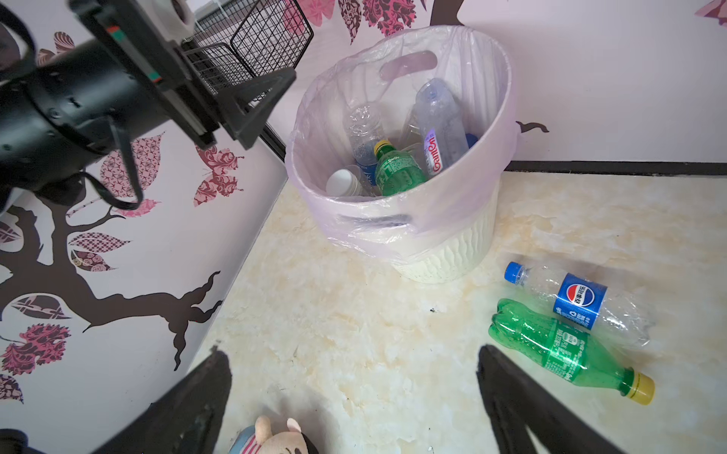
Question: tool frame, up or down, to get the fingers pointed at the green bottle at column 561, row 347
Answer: down

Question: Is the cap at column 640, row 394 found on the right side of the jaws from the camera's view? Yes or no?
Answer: yes

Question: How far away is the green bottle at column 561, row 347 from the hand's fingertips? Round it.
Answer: roughly 35 centimetres

